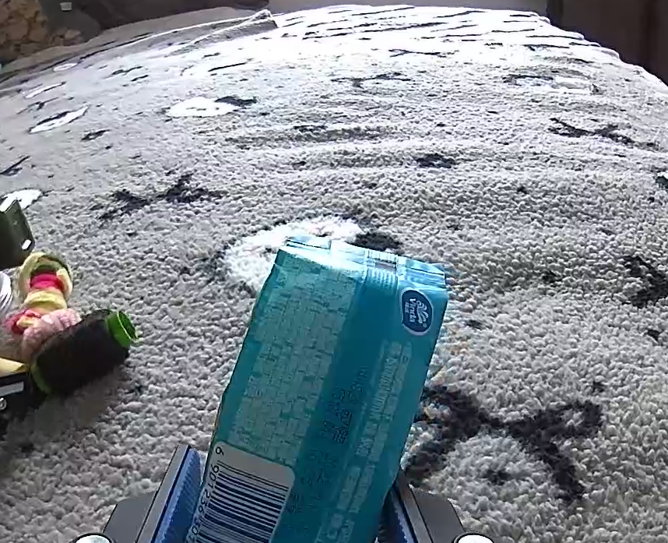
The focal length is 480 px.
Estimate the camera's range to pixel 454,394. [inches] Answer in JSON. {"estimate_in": 7.1}
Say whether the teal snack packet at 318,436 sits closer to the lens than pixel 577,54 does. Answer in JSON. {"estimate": true}
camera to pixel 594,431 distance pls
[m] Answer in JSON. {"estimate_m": 0.161}
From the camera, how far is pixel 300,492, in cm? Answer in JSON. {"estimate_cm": 9.0}
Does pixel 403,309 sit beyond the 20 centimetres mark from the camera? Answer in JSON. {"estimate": false}
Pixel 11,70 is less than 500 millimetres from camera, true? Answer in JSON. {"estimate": false}
